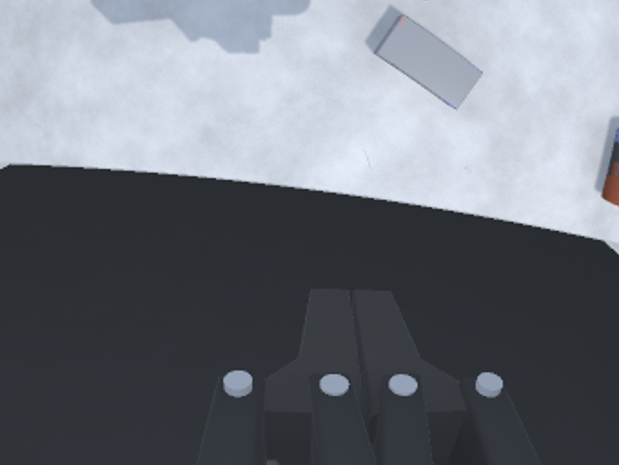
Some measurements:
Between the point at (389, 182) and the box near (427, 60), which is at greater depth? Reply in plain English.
The point at (389, 182) sits farther back.
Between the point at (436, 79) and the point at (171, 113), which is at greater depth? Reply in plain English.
The point at (171, 113) sits farther back.
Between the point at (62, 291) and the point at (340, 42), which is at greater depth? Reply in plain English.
The point at (62, 291) sits farther back.
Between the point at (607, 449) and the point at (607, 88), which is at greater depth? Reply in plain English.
The point at (607, 449) sits farther back.
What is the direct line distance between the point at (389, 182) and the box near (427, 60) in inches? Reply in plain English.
Somewhere around 3.9 inches.
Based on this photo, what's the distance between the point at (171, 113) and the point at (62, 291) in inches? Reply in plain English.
Estimated: 15.6 inches.
